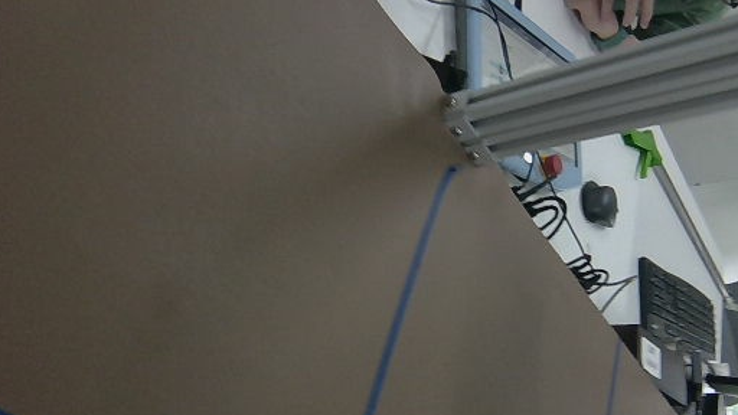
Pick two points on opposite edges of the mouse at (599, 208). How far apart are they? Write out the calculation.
True size ≈ 6.4 cm
Opposite edges: (599, 185), (599, 224)
Size in pixels = 224 - 185 = 39 px
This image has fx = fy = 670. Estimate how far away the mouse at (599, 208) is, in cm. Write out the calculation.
Depth = focal length * true size / size in pixels = 670 * 6.4 / 39 = 109.9 cm
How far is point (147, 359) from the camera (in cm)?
35.7
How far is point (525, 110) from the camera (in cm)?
55.9
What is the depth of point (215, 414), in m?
0.386
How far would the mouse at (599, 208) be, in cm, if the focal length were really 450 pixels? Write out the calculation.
Depth = focal length * true size / size in pixels = 450 * 6.4 / 39 = 73.8 cm
